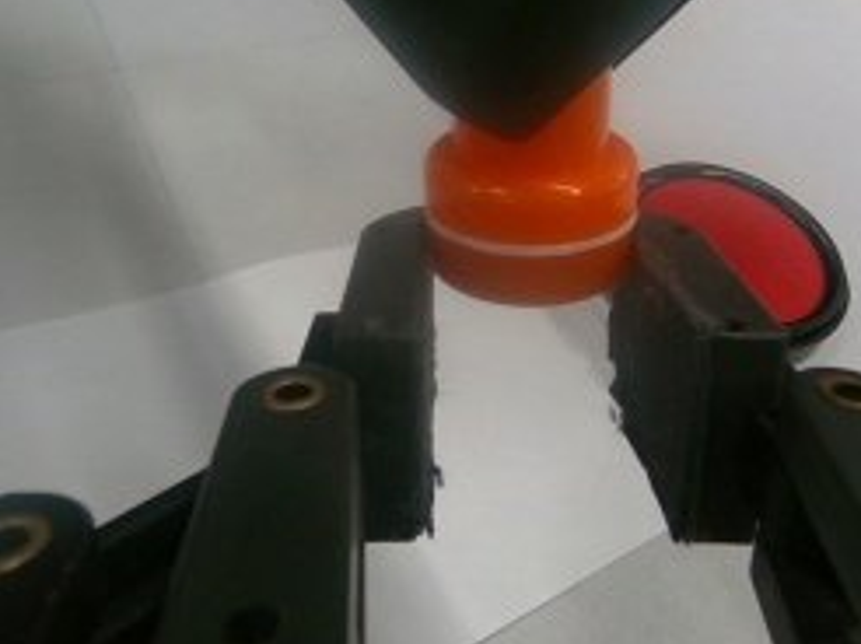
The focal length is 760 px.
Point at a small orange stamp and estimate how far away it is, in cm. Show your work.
Location: (530, 197)
Edges: (432, 241), (638, 172)
Apparent span = √((638 - 432)² + (241 - 172)²) = 217 px
Actual span ≈ 2.3 cm
Distance from the camera = focal length · actual span / apparent span = 760 · 2.3 / 217 = 8.1 cm
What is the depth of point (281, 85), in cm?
25.1
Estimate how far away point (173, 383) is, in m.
0.171
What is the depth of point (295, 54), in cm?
26.3
